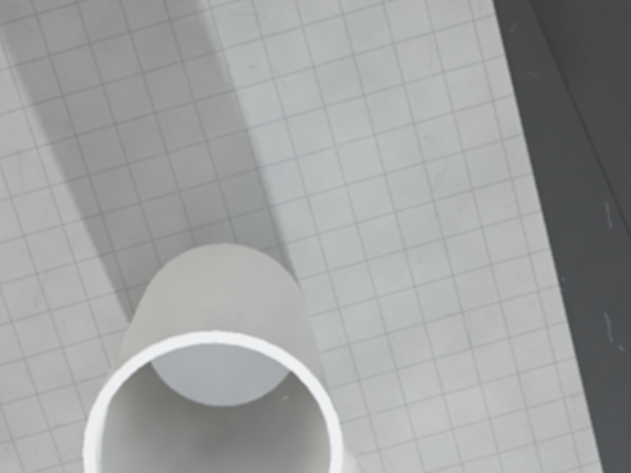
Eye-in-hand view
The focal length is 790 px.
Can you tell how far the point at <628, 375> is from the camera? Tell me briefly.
The distance between the lens and the point at <628, 375> is 35 centimeters.
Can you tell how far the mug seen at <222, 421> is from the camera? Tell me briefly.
The distance between the lens and the mug seen at <222, 421> is 31 centimeters.
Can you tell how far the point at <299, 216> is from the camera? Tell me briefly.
The distance between the lens and the point at <299, 216> is 32 centimeters.
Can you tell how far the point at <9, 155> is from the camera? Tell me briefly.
The distance between the lens and the point at <9, 155> is 30 centimeters.
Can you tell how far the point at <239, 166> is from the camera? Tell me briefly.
The distance between the lens and the point at <239, 166> is 31 centimeters.
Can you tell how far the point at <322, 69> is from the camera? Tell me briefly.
The distance between the lens and the point at <322, 69> is 31 centimeters.
